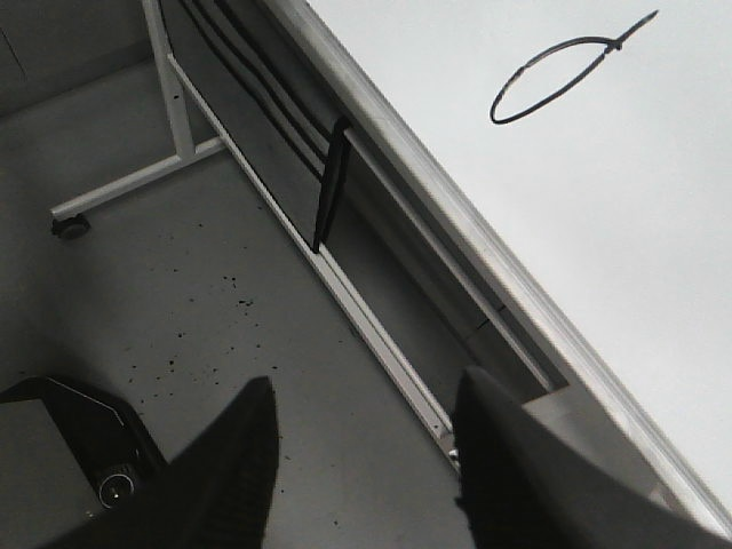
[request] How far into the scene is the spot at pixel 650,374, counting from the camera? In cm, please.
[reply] ~32.4 cm
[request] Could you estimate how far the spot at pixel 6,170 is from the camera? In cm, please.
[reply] ~120.3 cm
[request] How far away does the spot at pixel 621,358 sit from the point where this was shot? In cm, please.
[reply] ~33.2 cm
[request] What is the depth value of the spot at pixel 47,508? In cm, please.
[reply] ~69.7 cm
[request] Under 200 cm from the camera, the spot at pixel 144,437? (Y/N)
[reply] Y
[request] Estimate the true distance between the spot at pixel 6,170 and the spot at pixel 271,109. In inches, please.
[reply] ~34.7 in
